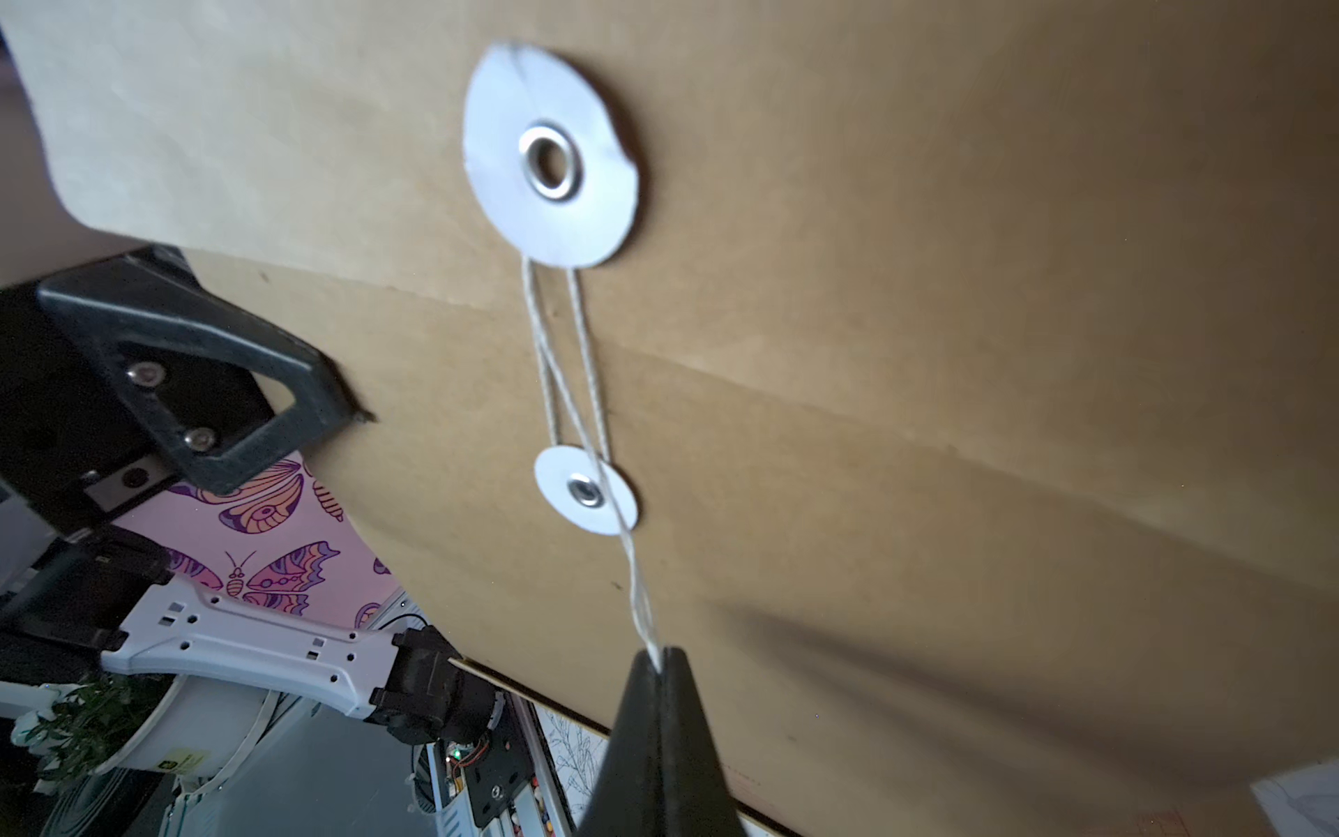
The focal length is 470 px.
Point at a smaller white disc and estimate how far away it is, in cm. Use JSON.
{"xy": [569, 486], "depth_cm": 9.7}
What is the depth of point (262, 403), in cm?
14.7
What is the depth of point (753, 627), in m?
0.102
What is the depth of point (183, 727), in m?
0.653
